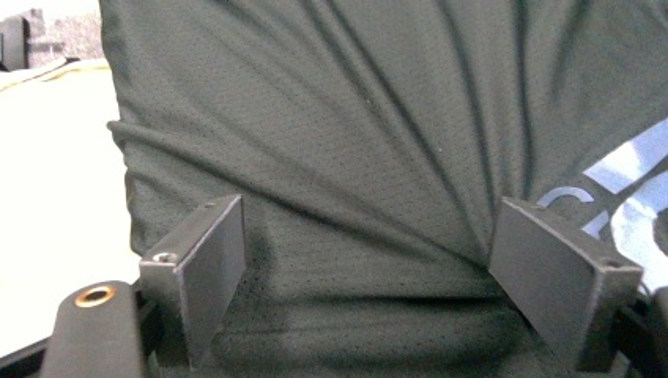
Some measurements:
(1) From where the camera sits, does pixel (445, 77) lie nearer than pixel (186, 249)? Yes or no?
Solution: No
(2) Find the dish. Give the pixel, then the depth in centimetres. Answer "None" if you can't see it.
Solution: None
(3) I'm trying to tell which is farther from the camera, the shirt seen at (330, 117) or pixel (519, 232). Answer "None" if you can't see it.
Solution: The shirt seen at (330, 117)
